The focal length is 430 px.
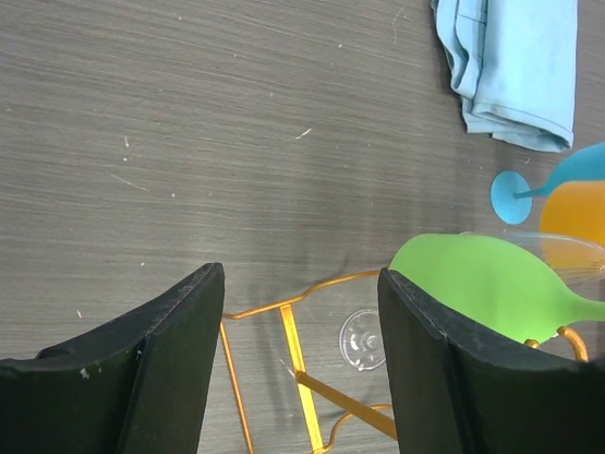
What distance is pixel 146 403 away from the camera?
0.254 ft

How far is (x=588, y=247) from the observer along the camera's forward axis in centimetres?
29.0

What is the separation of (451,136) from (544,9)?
0.212 metres

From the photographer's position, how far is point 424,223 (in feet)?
1.743

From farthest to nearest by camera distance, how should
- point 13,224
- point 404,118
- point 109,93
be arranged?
point 404,118, point 109,93, point 13,224

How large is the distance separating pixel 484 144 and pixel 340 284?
28.8cm

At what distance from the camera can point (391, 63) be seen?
0.536 m

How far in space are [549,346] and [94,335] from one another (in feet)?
2.133

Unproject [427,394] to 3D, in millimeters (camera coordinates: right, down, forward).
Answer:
(26, 35, 89)

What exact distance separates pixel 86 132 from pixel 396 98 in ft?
1.165

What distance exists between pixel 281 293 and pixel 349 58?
291 millimetres

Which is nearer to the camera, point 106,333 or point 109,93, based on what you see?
point 106,333

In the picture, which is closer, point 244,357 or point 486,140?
point 244,357

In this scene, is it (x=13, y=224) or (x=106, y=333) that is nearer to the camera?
(x=106, y=333)

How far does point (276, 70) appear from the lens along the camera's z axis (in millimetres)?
479

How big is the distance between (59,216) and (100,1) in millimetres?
216

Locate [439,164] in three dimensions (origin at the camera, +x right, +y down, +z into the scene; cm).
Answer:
(17.7, -8.1, 54.8)

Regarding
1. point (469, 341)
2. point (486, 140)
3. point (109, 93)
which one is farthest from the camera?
point (486, 140)

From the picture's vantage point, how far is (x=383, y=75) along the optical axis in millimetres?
530

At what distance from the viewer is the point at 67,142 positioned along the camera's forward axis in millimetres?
395

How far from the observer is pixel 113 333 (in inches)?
3.40

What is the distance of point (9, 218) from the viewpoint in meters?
0.373

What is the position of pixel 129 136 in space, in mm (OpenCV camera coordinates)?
(-169, -88, 416)
